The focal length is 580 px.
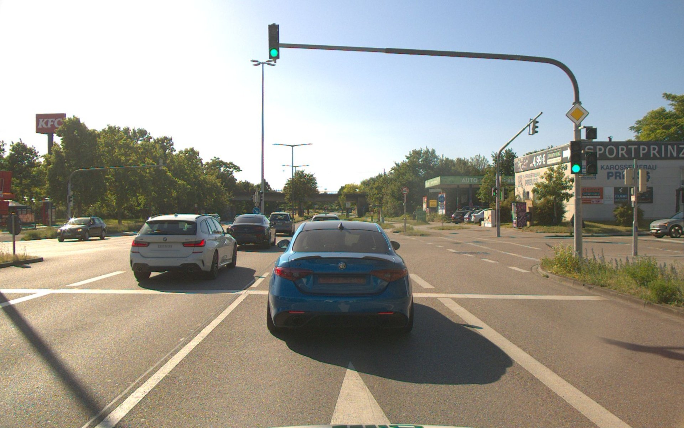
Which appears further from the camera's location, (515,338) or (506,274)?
(506,274)

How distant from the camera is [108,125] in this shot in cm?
7219

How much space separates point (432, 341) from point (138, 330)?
3.76 metres

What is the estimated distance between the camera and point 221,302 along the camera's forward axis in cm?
974

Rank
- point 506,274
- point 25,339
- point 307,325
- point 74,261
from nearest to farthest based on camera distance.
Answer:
1. point 307,325
2. point 25,339
3. point 506,274
4. point 74,261

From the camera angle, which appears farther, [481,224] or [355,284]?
[481,224]

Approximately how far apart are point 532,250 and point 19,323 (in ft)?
67.7

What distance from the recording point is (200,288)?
38.0ft

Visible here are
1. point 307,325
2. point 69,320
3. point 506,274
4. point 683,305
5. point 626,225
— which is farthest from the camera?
point 626,225

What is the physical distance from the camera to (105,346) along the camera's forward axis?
666 cm

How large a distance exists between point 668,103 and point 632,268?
7047 centimetres

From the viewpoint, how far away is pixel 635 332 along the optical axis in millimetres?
7803

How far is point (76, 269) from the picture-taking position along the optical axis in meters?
15.7

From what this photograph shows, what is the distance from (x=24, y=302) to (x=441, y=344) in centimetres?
726

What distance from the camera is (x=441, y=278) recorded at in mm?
13917

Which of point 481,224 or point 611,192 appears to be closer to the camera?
point 611,192

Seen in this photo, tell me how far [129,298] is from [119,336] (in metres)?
3.26

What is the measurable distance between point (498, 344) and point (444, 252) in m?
16.6

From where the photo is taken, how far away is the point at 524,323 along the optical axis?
8.41m

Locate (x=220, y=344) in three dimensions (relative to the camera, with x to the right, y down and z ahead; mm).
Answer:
(-1522, 1522, 6882)

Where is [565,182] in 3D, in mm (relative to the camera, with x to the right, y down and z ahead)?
(16331, -1997, 43184)

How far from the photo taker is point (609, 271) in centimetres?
1398

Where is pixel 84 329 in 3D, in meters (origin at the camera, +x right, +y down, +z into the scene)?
(-3.48, 1.49, 7.61)
